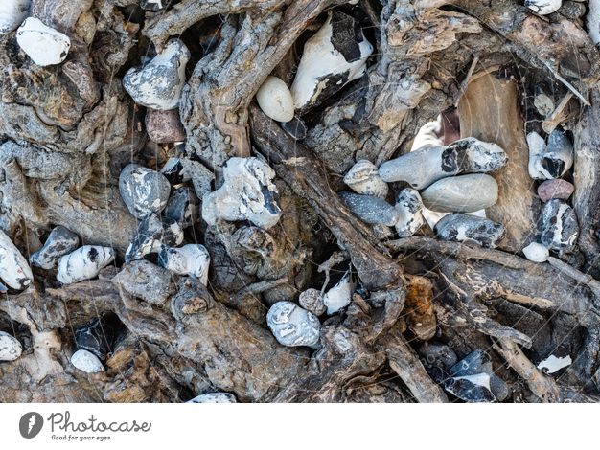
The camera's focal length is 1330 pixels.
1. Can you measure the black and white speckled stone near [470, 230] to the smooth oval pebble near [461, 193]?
Best guess: 3.2 cm.
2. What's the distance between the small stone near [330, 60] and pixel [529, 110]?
17.8 cm or so.
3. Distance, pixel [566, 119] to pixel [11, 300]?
Estimated: 48.5 cm.
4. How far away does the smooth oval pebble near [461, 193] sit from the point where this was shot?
That's 111.3 cm.
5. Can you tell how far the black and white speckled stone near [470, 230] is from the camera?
The black and white speckled stone near [470, 230] sits about 111.8 cm away.
